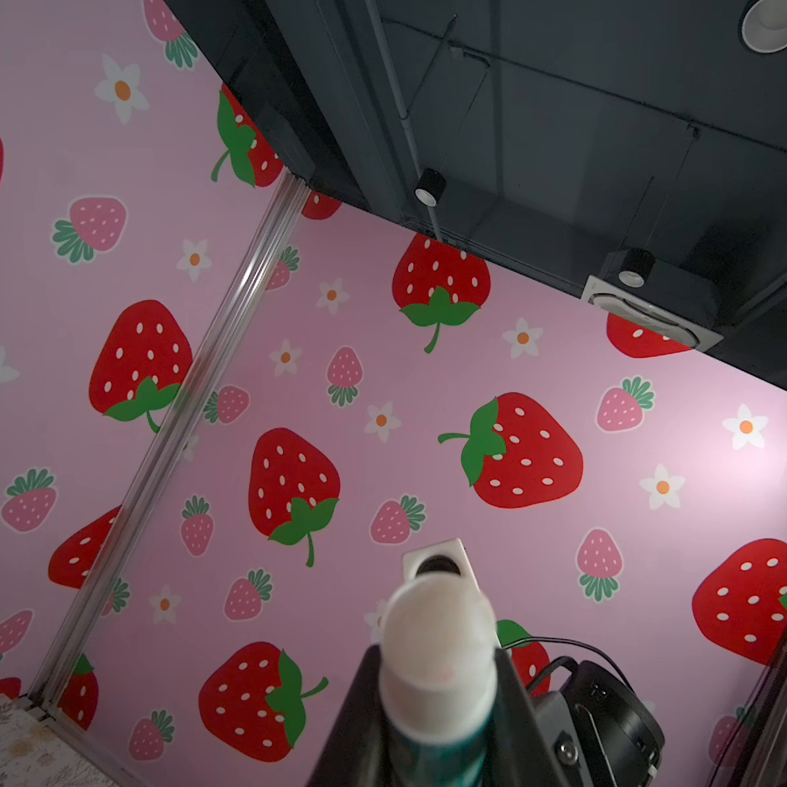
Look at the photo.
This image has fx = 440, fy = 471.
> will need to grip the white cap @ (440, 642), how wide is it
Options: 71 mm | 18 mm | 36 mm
18 mm
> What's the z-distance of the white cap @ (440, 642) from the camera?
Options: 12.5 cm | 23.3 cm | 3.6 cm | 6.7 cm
6.7 cm
